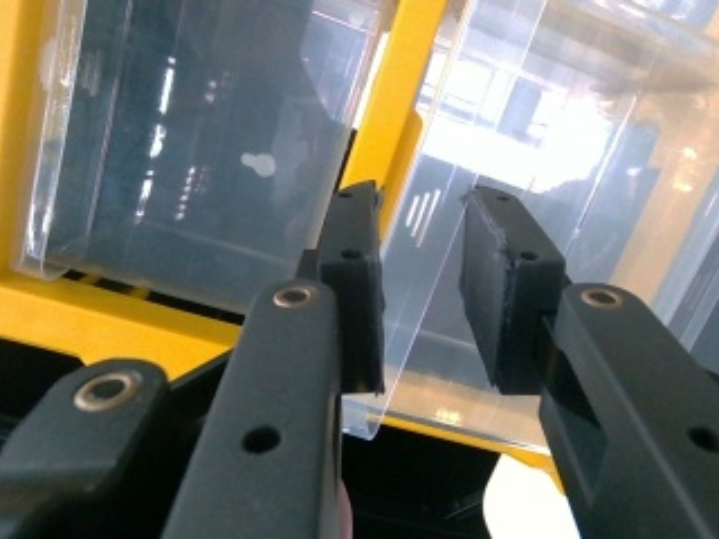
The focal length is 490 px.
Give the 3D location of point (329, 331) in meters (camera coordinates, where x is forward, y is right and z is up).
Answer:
(0.073, -0.004, -0.009)

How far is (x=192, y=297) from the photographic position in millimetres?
154

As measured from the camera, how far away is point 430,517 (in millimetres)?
1265

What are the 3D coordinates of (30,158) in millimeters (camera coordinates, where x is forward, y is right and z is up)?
(132, -85, 29)

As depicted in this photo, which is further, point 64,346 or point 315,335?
point 64,346

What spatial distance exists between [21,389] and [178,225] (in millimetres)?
1294

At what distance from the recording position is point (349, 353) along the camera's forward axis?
0.091m

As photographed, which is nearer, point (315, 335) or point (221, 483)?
point (221, 483)

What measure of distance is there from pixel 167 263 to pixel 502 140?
106 mm

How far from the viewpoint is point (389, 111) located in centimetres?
13.3

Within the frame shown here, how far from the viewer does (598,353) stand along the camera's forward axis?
6.6 cm

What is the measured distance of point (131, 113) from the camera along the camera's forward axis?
0.461 ft

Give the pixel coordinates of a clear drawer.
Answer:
[592, 169]

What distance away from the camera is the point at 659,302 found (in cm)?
15.1

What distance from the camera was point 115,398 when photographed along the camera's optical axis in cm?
6.3

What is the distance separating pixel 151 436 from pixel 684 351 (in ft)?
0.233

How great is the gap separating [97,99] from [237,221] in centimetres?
4.8

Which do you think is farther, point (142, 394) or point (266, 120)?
point (266, 120)
